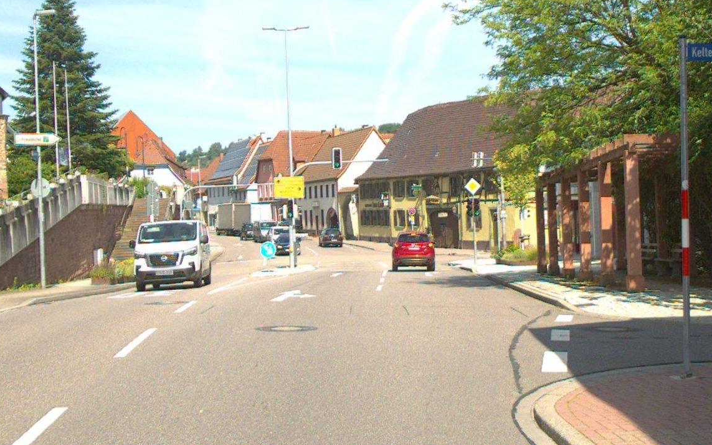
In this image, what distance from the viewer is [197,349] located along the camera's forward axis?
37.7 ft

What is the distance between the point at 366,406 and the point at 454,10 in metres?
17.7

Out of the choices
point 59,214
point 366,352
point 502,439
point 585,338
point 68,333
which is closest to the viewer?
point 502,439

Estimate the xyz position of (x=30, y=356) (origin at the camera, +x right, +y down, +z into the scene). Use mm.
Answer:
(-3657, 1431, 11393)

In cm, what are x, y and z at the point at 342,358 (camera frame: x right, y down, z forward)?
(-14, 137, 1069)

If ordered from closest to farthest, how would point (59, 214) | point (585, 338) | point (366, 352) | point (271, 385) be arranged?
point (271, 385), point (366, 352), point (585, 338), point (59, 214)

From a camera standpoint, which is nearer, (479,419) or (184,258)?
(479,419)

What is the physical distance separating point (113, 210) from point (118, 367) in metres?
50.1

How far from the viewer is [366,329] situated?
13520 mm

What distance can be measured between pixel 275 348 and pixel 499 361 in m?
2.69

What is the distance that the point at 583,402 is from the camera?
8113 mm

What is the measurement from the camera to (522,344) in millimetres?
11871

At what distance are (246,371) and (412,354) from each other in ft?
6.48

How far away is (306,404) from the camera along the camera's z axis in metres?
8.16

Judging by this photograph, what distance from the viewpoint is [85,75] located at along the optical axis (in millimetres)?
71611

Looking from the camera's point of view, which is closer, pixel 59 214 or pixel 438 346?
pixel 438 346

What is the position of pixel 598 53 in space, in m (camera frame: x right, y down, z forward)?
(7.35, -4.88, 30.32)

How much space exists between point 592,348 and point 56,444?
642 cm

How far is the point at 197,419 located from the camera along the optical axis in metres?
7.53

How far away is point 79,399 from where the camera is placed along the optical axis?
8.46 meters

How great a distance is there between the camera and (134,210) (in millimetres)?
67197

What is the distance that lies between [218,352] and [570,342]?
4245 mm

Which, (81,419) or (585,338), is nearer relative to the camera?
(81,419)
